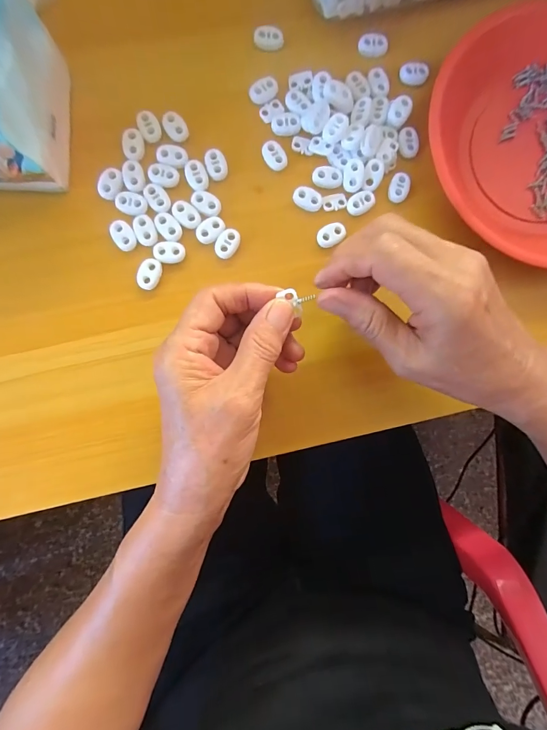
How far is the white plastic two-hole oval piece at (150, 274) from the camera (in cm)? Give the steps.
Edge pixels: (149, 258), (149, 291)
Physical size ≈ 2.4 cm
Apparent size = 291 - 258 = 33 px
Focal length ≈ 360 px
Distance from the camera = focal length * physical size / apparent size = 360 * 2.4 / 33 = 26.2 cm
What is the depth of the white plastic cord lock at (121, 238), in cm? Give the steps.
Edge pixels: (115, 220), (130, 251)
Physical size ≈ 2.5 cm
Apparent size = sqrt((130 - 115)^2 + (251 - 220)^2) = 34 px
Distance from the camera = focal length * physical size / apparent size = 360 * 2.5 / 34 = 26.5 cm
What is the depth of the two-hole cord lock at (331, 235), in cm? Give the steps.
Edge pixels: (317, 243), (344, 226)
Physical size ≈ 2.4 cm
Apparent size = sqrt((344 - 317)^2 + (243 - 226)^2) = 32 px
Distance from the camera = focal length * physical size / apparent size = 360 * 2.4 / 32 = 27.0 cm
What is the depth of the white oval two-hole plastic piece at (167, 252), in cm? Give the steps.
Edge pixels: (152, 252), (185, 252)
Physical size ≈ 2.4 cm
Apparent size = 185 - 152 = 33 px
Distance from the camera = focal length * physical size / apparent size = 360 * 2.4 / 33 = 26.2 cm
